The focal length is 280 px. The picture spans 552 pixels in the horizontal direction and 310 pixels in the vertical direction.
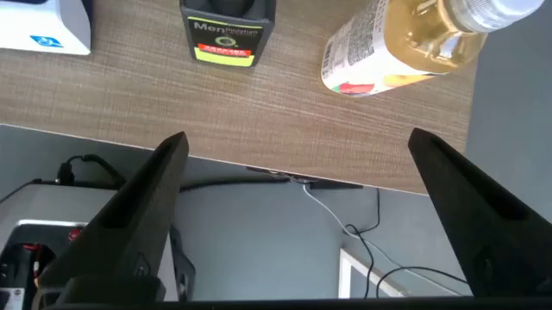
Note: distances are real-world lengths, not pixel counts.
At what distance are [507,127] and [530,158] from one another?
196mm

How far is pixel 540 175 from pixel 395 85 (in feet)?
5.204

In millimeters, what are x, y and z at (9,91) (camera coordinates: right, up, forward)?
(-225, 52, 234)

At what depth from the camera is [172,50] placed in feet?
0.857

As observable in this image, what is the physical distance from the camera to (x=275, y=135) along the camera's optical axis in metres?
0.281

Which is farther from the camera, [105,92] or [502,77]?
[502,77]

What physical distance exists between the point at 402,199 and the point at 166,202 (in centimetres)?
120.9

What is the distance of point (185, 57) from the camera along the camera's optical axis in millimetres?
264

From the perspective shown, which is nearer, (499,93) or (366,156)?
(366,156)

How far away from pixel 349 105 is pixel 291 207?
2.600 ft

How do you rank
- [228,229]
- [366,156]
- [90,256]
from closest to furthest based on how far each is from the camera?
[90,256]
[366,156]
[228,229]

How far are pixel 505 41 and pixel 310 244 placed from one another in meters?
1.309

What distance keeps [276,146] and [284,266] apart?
2.915 feet

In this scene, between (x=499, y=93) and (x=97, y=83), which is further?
(x=499, y=93)

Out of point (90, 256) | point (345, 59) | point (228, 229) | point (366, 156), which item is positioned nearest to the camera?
point (90, 256)

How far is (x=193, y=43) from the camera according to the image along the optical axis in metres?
0.228

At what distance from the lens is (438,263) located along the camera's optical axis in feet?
3.932

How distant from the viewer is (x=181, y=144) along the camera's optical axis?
11.3 cm

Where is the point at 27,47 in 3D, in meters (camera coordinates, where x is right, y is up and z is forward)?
(-0.201, 0.086, 0.225)

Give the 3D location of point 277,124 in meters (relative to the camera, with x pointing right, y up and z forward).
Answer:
(0.003, 0.029, 0.282)

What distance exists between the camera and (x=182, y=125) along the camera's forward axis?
0.860ft

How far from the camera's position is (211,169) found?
3.264ft

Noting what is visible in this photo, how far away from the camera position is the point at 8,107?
234 mm
